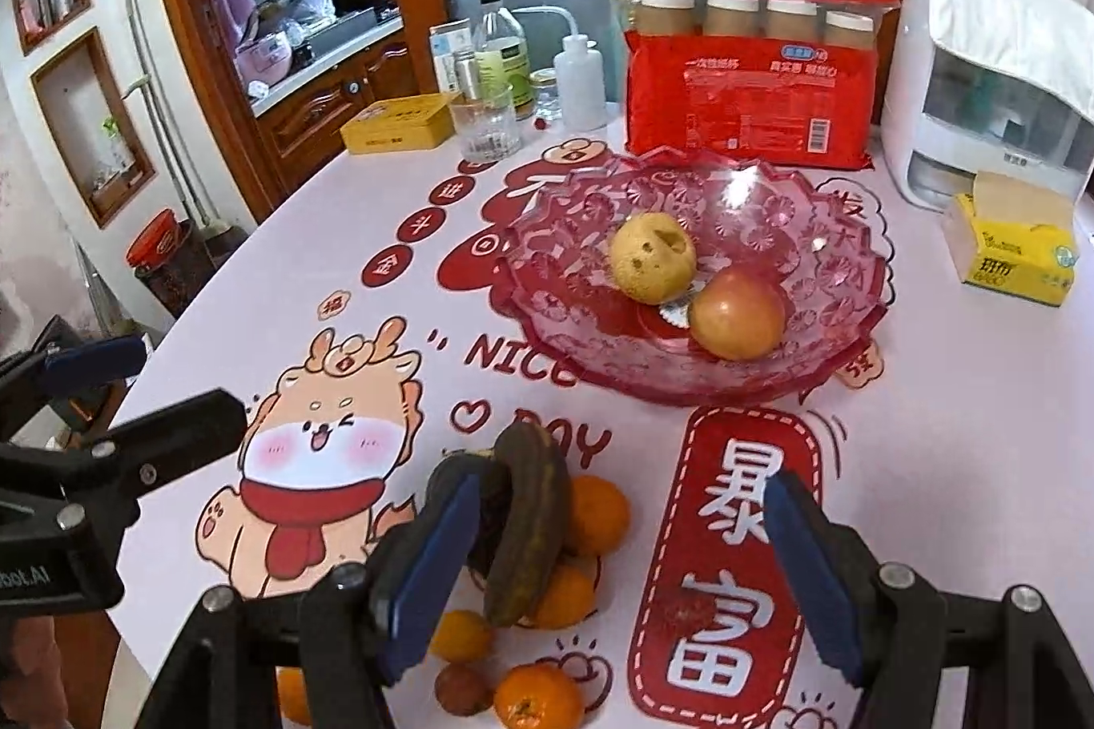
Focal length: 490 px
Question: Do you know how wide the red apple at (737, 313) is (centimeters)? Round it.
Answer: Approximately 6 cm.

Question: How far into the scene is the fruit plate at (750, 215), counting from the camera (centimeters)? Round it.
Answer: Approximately 41 cm.

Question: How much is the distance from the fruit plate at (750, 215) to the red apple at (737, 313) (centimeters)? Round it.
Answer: They're about 15 cm apart.

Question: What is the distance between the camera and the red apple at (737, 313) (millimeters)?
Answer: Looks like 304 mm.

